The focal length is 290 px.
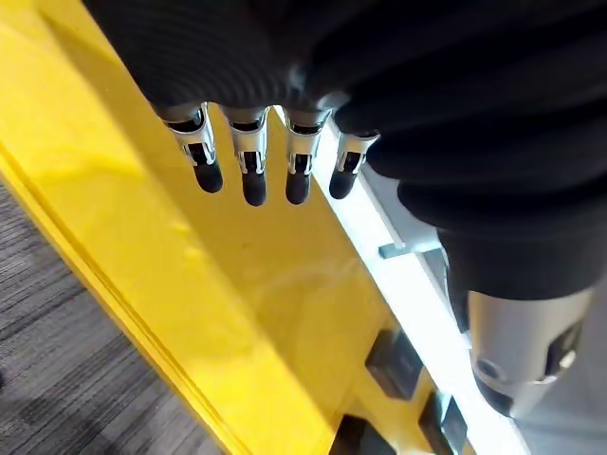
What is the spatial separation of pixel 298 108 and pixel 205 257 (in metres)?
0.370

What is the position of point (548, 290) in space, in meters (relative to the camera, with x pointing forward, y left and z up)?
(0.058, -0.048, -0.011)

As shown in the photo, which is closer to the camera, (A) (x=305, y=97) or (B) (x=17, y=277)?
(A) (x=305, y=97)

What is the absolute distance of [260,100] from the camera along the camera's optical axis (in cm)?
7.3

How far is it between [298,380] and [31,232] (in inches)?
18.59

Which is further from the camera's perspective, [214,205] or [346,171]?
[214,205]

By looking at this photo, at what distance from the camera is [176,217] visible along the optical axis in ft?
1.306

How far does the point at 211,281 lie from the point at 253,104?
36.9 cm

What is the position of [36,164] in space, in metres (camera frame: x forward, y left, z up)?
(0.316, 0.298, 0.080)

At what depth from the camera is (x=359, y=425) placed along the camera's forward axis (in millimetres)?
510

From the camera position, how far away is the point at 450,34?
0.041 metres

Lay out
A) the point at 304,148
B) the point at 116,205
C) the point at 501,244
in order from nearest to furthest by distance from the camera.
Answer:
the point at 501,244, the point at 304,148, the point at 116,205

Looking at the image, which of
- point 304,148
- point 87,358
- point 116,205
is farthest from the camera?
point 87,358

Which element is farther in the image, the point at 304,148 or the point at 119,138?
the point at 119,138

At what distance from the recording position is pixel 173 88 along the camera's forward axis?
0.071 meters

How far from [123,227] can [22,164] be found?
11.3cm

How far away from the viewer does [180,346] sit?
36.9 centimetres

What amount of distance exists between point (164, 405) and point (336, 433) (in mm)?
301

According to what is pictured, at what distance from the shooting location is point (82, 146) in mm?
347

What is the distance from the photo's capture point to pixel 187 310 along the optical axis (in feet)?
1.254

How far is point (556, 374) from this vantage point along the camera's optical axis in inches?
2.75

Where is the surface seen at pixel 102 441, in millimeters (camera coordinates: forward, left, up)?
(446, 318, -315)

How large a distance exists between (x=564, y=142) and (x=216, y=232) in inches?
16.71
